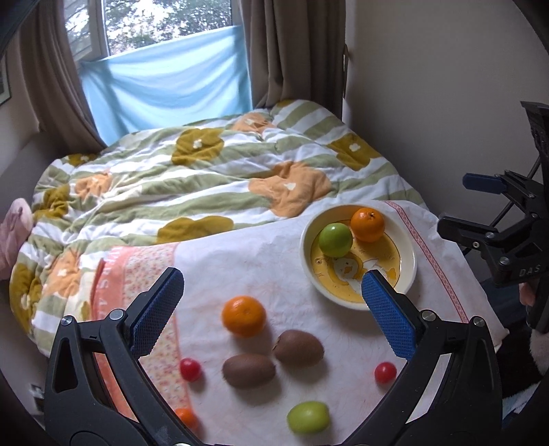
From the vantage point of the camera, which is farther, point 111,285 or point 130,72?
point 130,72

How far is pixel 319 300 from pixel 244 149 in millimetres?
649

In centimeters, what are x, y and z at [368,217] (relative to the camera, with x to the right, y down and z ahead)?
(15.2, 1.3, 31.7)

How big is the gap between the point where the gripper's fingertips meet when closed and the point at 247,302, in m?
0.14

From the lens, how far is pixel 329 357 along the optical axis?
223mm

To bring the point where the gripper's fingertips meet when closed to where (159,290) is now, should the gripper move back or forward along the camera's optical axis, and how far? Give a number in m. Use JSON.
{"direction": "back", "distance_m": 0.048}

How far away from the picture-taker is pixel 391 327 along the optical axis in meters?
0.07

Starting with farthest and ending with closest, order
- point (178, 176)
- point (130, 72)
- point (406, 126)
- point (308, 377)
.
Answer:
point (130, 72) → point (406, 126) → point (178, 176) → point (308, 377)

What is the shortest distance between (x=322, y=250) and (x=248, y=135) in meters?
0.68

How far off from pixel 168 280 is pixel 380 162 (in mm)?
819

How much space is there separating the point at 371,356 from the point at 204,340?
0.23 metres

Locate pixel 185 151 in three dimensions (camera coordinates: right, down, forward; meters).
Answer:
(-0.386, -0.256, 0.850)

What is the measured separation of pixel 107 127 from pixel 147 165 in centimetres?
76.1

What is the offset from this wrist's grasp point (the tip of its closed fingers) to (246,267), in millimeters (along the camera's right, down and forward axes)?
(-42, 57, 194)

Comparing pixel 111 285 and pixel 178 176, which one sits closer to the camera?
pixel 111 285

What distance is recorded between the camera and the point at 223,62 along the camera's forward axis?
107.7cm

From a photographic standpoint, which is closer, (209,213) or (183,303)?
(183,303)

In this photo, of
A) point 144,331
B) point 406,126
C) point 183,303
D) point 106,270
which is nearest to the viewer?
point 144,331

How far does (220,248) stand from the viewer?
352 millimetres

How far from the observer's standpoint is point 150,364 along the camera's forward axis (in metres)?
0.20

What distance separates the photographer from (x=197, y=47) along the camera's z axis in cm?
95.6

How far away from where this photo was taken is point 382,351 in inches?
8.57

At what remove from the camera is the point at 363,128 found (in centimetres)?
114.8

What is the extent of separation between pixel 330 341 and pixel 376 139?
1.13m

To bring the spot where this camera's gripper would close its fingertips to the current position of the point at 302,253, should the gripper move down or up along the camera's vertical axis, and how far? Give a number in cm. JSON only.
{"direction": "down", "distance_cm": 2.9}

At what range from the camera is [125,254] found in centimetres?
34.9

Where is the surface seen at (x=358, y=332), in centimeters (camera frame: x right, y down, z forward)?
(12.0, 17.3, 24.3)
